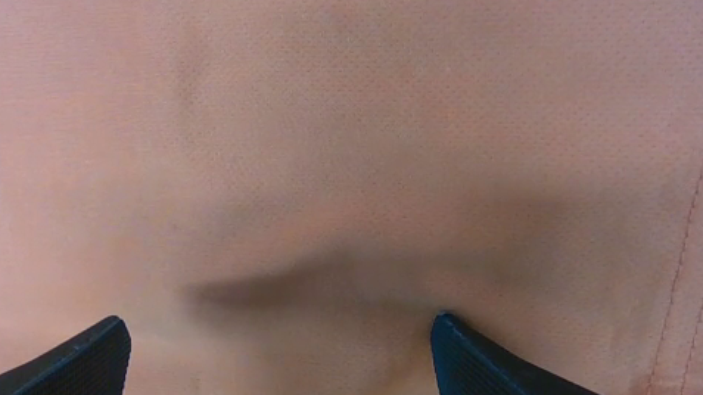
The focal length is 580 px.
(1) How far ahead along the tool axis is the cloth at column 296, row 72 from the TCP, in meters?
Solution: around 0.042 m
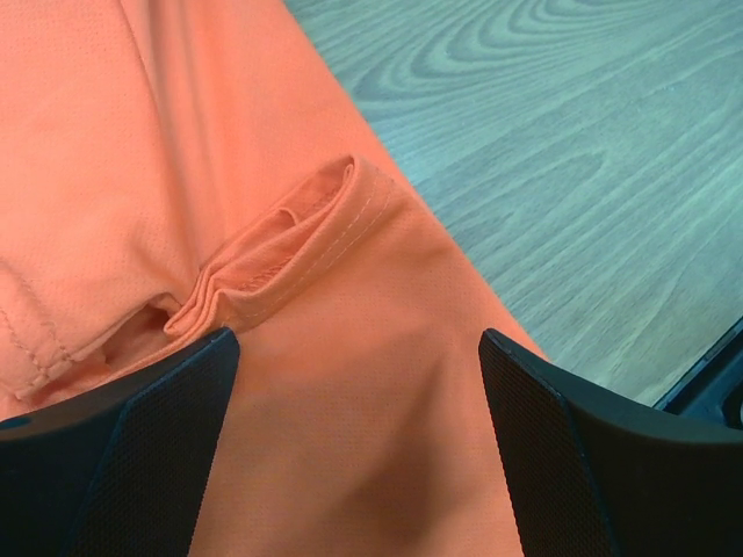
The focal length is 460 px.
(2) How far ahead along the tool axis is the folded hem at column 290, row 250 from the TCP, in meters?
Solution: around 0.017 m
